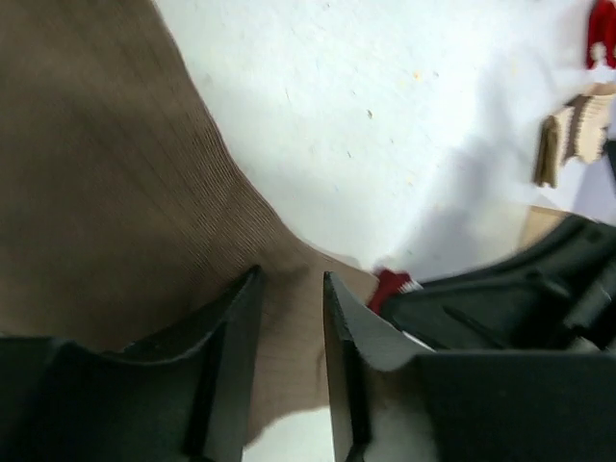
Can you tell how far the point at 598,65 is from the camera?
0.490 metres
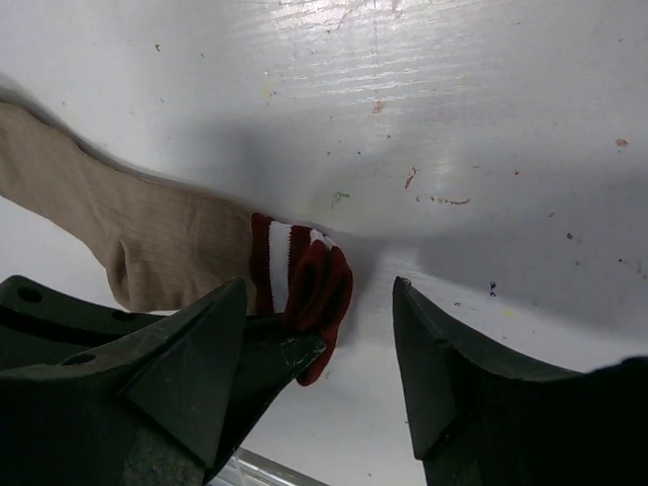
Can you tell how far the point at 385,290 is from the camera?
0.173 metres
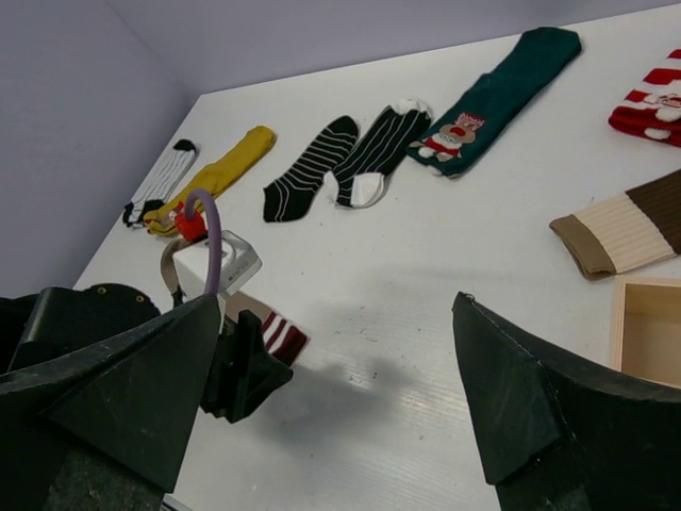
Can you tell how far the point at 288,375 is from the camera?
0.420 metres
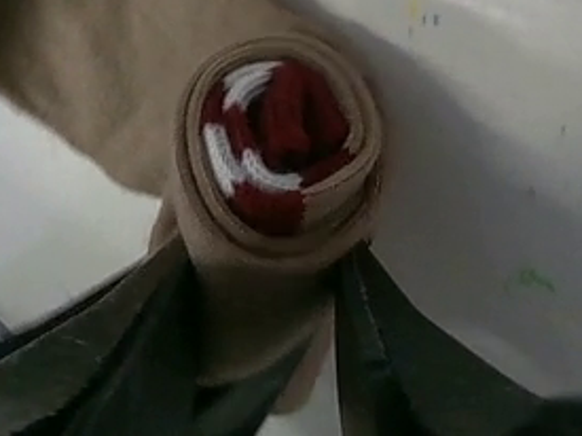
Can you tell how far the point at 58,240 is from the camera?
0.306 metres
